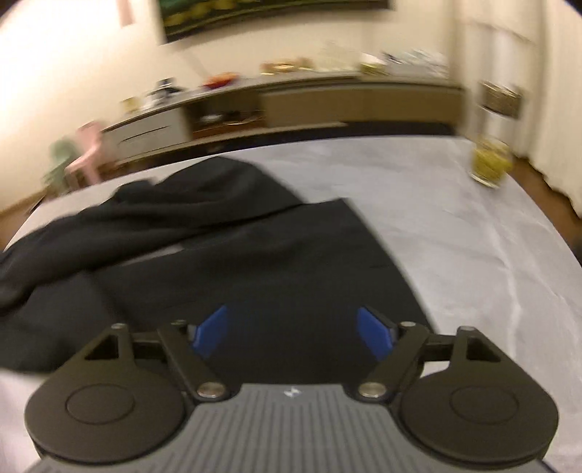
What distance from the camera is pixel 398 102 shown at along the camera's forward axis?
4.283 ft

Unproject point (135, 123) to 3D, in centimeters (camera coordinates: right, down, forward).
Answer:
(-103.3, -84.3, 142.4)

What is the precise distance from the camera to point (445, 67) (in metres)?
1.308

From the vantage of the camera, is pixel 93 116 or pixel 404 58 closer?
pixel 404 58

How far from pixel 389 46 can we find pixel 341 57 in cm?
39.5

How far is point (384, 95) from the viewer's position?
1288 millimetres

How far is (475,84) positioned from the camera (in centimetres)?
115.4

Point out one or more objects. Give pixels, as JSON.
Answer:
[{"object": "glass jar", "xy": [491, 164]}]

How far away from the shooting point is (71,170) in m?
1.668

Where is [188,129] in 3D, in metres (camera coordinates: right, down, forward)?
(-0.650, -0.763, 1.489)

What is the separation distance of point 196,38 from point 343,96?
1.101 meters

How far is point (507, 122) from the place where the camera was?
0.955 feet

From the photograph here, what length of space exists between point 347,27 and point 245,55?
0.702m

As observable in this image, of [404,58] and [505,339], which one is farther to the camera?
[404,58]

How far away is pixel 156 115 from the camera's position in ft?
4.585

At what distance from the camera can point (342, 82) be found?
129.3 centimetres

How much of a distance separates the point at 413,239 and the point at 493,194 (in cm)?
20.8

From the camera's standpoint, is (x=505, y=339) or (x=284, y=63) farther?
(x=284, y=63)
